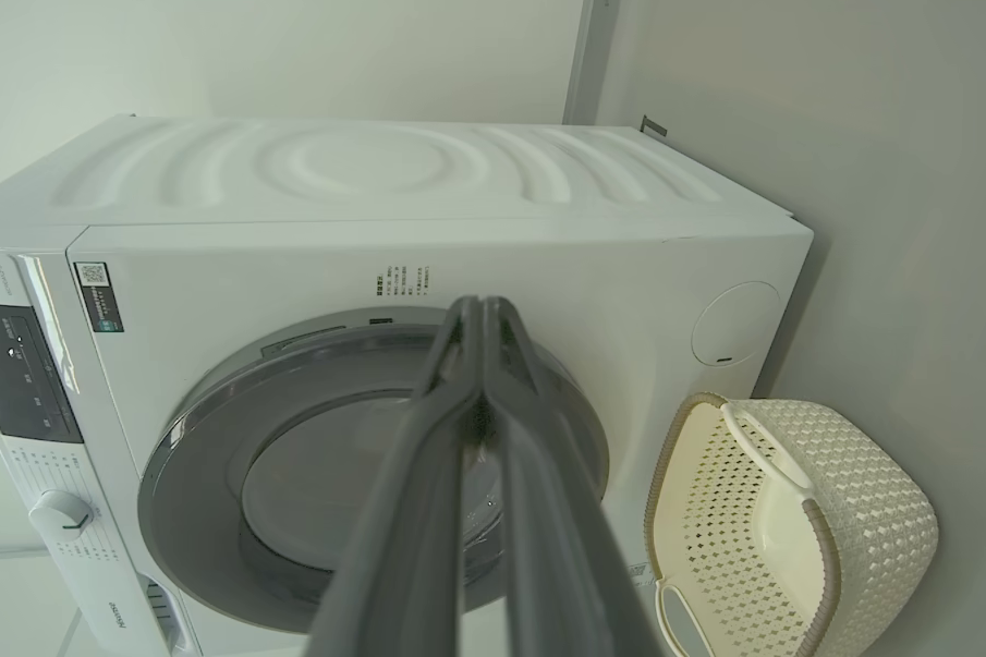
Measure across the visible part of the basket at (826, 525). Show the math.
Real size ≈ 27.4 cm
Edges: (645, 525), (936, 525)
Size in the image = 936 - 645 = 291 px
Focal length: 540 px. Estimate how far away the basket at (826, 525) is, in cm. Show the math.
Depth = focal length · real size / size in the image = 540 · 27.4 / 291 = 50.8 cm
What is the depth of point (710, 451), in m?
0.56
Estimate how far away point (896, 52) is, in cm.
50.6
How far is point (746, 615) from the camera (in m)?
0.61
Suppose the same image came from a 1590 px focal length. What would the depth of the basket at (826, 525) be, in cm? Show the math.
Depth = focal length · real size / size in the image = 1590 · 27.4 / 291 = 149.7 cm
